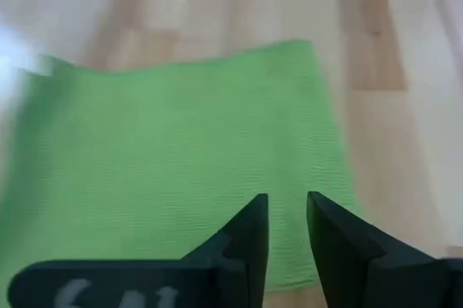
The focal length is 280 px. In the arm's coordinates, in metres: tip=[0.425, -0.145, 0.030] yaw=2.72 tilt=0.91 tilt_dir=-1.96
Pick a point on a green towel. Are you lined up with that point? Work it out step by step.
Green towel: at (150, 146)
Where the gripper would land, going straight down: (283, 234)
Offset right in the picture ≈ -0.084 m
Offset up in the picture ≈ 0.061 m
Picture right, in the arm's axes = (cos(yaw), sin(yaw)) = (cos(2.72), sin(2.72)) = (-0.912, 0.409)
Picture up, in the arm's axes = (-sin(yaw), cos(yaw)) = (-0.409, -0.912)
Move = offset right * picture right + offset up * picture up = -0.084 * (-0.912, 0.409) + 0.061 * (-0.409, -0.912) = (0.052, -0.090) m
New position = tip + move = (0.425, -0.145) + (0.052, -0.090) = (0.477, -0.235) m
Distance to move = sqrt(0.052^2 + (-0.090)^2) = 0.104 m
Lined up (within 0.02 m)? 0.104 >= 0.02, so no
